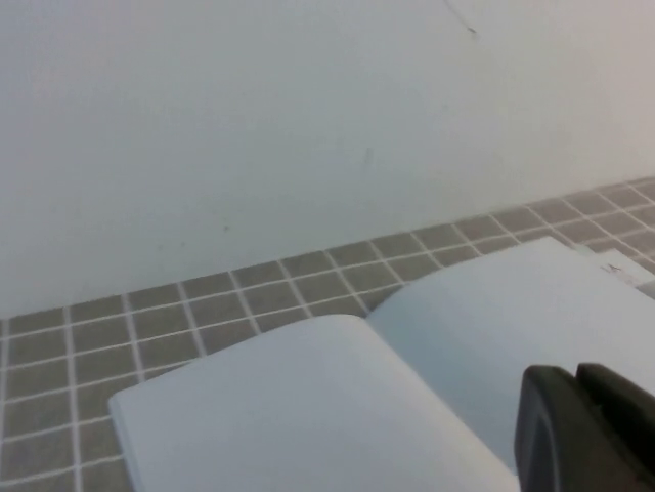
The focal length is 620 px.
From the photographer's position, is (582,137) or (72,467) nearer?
(72,467)

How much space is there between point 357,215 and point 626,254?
0.264 m

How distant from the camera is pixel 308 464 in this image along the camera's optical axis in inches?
15.44

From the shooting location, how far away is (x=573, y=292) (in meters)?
0.517

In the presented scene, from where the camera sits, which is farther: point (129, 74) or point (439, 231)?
point (439, 231)

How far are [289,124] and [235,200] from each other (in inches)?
3.23

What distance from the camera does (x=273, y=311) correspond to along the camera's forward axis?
21.14 inches

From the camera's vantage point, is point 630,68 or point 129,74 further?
point 630,68

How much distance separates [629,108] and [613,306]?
295 mm

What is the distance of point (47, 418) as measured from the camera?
43.3cm

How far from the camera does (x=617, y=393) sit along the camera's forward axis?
3.81 inches

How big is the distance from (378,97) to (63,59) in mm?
259

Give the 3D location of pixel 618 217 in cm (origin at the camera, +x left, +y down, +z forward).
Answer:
(-31.6, -4.0, 67.2)

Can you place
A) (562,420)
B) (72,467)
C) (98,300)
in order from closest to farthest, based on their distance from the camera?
1. (562,420)
2. (72,467)
3. (98,300)

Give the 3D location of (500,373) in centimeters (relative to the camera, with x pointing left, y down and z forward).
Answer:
(-12.6, 8.5, 44.5)

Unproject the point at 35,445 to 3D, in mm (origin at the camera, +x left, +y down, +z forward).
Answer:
(191, 126, 412)

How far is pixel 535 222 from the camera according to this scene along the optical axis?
26.16 inches

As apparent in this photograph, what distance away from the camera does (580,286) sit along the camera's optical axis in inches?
20.62

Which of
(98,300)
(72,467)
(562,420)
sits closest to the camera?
(562,420)

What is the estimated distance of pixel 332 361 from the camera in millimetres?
473

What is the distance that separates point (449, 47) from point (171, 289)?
332 mm

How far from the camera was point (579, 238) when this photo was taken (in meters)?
0.635

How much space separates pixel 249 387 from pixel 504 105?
0.375 metres
